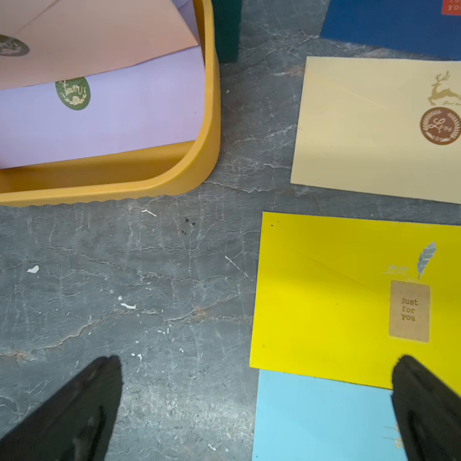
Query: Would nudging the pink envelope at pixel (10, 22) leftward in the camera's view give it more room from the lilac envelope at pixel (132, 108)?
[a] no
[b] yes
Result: [b] yes
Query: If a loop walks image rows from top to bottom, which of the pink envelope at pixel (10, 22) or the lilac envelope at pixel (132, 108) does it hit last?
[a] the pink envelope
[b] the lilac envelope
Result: [b] the lilac envelope
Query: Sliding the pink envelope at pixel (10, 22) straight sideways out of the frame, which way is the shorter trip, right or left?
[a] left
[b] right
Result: [a] left
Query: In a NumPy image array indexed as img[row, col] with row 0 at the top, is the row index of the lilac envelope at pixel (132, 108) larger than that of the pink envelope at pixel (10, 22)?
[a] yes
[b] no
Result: [a] yes
